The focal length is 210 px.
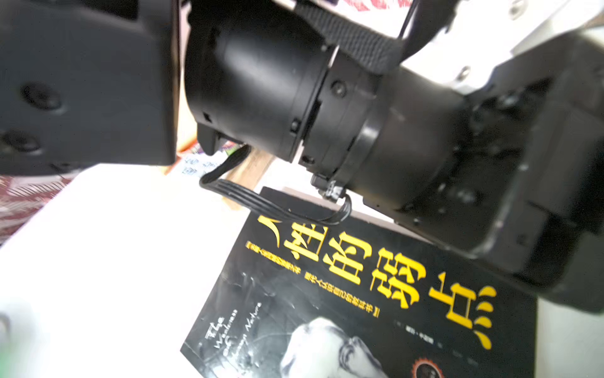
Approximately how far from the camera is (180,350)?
195 millimetres

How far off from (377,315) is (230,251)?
136mm

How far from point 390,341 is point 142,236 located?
0.269 metres

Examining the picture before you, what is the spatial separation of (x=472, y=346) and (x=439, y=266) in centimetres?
4.8

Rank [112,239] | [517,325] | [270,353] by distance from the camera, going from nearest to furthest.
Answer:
1. [517,325]
2. [270,353]
3. [112,239]

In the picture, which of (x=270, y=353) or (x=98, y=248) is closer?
(x=270, y=353)

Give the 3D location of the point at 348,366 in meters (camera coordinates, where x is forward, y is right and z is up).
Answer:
(0.153, 0.035, -0.115)

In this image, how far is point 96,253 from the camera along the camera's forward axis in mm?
259

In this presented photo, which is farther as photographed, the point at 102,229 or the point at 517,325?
the point at 102,229

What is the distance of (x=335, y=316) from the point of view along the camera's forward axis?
0.163m

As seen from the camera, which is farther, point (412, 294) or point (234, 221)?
point (234, 221)

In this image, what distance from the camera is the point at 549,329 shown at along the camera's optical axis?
0.128 metres

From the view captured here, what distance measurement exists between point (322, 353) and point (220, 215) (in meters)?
0.146

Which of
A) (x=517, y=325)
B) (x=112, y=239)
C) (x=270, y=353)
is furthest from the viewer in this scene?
(x=112, y=239)

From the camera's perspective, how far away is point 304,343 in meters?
0.164

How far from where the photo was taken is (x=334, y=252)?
17.5 centimetres

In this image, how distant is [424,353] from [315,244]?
101mm

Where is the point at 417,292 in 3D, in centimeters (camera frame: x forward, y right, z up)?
(15.1, 8.4, -6.4)

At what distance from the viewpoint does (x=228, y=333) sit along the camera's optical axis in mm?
182

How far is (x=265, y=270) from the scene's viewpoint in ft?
0.611

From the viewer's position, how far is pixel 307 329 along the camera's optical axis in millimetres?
166

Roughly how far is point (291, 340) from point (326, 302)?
0.129 feet

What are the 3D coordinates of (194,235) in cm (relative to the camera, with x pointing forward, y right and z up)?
(22.0, -11.0, -3.8)
